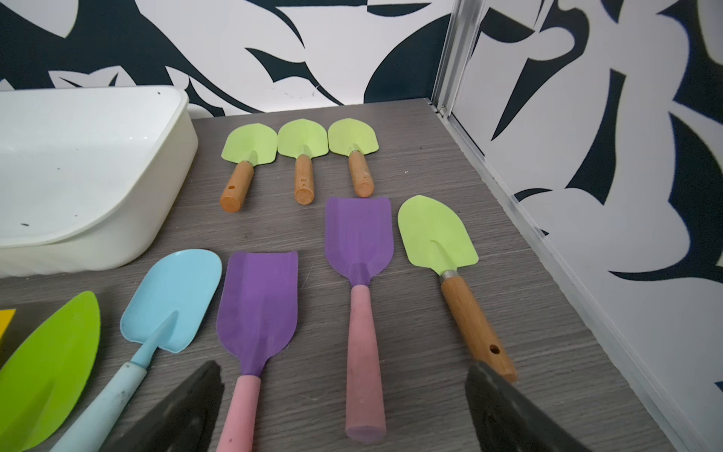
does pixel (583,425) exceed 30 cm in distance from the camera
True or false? false
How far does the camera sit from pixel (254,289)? approx. 23 cm
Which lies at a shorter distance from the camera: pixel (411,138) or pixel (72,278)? pixel (72,278)
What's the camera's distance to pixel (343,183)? approx. 34 cm
